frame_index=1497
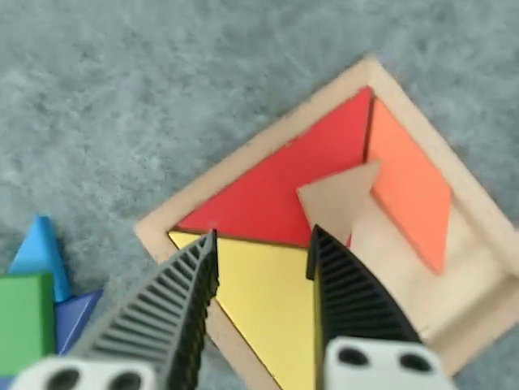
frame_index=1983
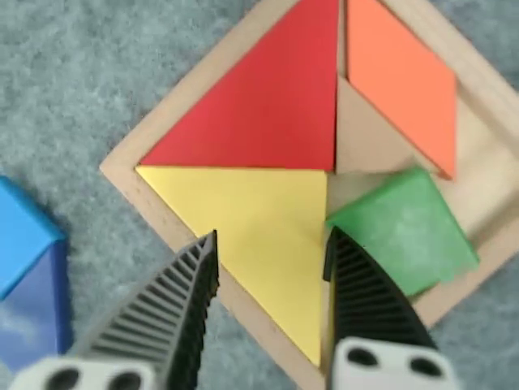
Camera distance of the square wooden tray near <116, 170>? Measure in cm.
13.5

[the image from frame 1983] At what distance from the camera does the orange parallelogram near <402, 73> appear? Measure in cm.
12.3

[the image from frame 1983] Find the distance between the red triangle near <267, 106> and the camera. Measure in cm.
12.9

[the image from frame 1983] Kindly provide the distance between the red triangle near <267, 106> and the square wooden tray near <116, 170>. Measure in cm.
6.0

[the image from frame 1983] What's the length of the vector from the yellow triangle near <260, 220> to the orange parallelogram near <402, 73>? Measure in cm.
6.9

